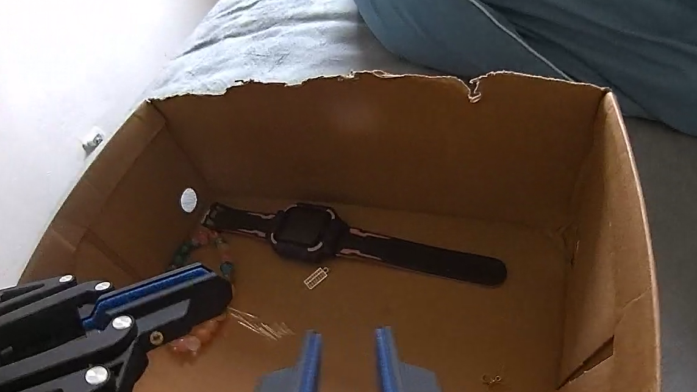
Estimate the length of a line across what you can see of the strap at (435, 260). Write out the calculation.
Real size ≈ 10.8 cm
Edges: (341, 240), (506, 275)
Apparent size = √((506 - 341)² + (275 - 240)²) = 169 px
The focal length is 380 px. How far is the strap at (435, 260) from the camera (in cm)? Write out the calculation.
Distance from the camera = focal length · real size / apparent size = 380 · 10.8 / 169 = 24.3 cm
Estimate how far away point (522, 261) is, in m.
0.215
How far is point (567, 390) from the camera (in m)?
0.145
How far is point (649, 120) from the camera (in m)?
0.243
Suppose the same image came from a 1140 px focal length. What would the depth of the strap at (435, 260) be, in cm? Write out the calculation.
Distance from the camera = focal length · real size / apparent size = 1140 · 10.8 / 169 = 72.9 cm
